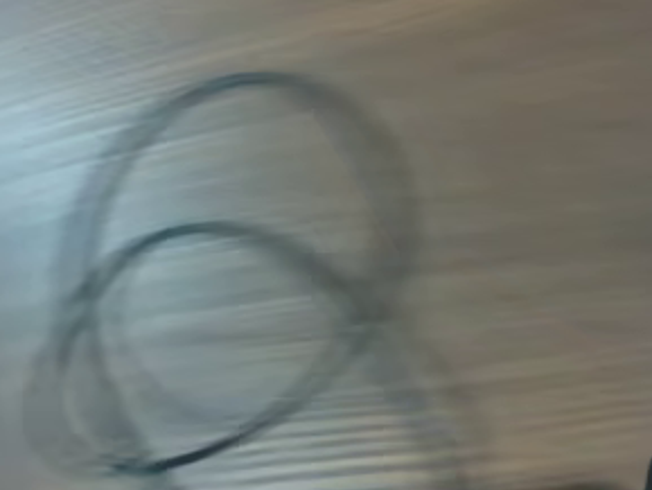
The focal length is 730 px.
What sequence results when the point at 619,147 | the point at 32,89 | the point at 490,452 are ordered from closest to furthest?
the point at 619,147
the point at 490,452
the point at 32,89

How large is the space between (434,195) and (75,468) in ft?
0.601

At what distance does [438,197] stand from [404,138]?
0.91 inches

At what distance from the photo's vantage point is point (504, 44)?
0.239 meters

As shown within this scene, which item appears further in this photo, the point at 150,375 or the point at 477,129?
the point at 150,375

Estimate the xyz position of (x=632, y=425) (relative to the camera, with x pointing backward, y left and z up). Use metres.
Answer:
(-0.242, -0.100, -0.059)

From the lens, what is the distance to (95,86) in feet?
0.909

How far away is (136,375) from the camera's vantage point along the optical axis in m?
0.286

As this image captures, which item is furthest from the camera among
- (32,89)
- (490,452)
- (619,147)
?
(32,89)

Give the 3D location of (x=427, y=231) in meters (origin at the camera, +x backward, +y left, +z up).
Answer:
(-0.252, -0.034, 0.005)

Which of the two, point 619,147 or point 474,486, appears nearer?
point 619,147

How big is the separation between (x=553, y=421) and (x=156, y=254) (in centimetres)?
15.4

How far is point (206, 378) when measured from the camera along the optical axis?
10.98 inches

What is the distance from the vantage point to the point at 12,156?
0.290 m

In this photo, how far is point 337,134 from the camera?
0.839 ft

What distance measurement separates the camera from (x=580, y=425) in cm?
24.6

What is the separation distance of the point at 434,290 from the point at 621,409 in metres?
0.071

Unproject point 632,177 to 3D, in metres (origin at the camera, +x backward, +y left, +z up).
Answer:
(-0.234, -0.097, 0.022)

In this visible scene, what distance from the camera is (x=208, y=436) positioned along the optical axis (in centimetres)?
28.1

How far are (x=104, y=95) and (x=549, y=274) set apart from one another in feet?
0.574

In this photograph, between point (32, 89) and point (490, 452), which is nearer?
point (490, 452)

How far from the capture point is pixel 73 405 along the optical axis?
29.5cm

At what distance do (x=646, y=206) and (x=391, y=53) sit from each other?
9.6 centimetres
